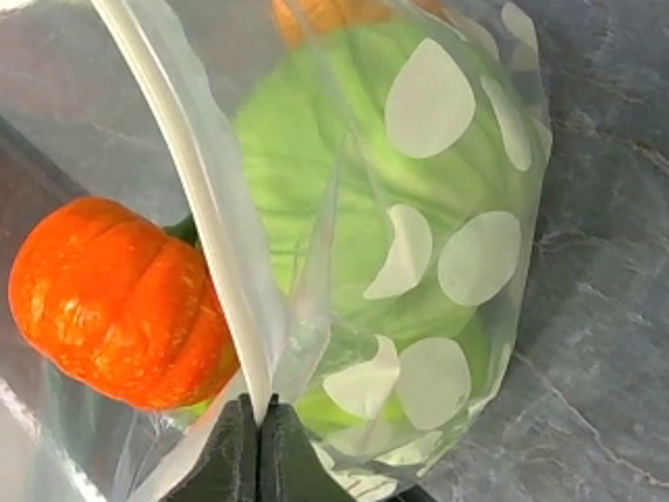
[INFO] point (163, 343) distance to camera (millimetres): 232
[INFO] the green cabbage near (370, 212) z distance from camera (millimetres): 199
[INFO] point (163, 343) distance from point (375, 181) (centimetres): 8
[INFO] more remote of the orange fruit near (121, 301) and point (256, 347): orange fruit near (121, 301)
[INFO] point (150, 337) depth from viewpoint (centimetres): 23
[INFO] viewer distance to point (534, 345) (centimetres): 33
